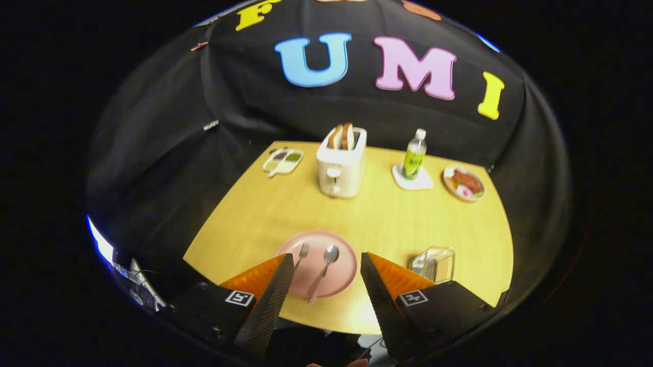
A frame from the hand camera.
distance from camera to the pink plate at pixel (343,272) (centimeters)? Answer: about 34.6 centimeters
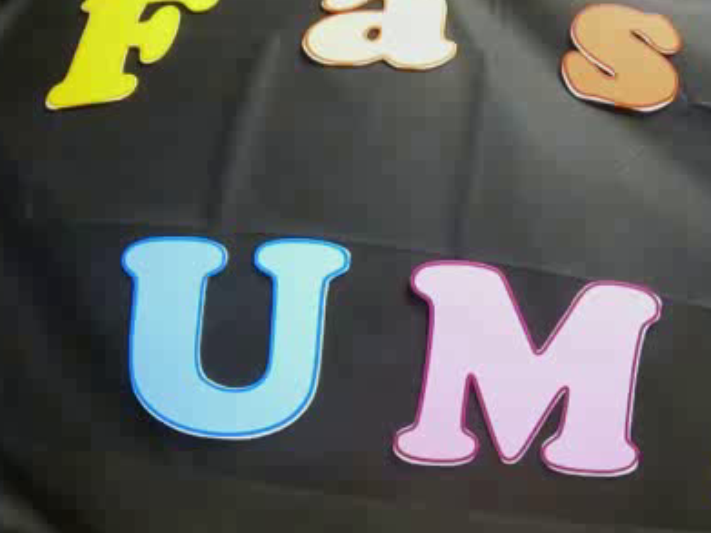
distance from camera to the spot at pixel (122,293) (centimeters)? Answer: about 83.4 centimeters
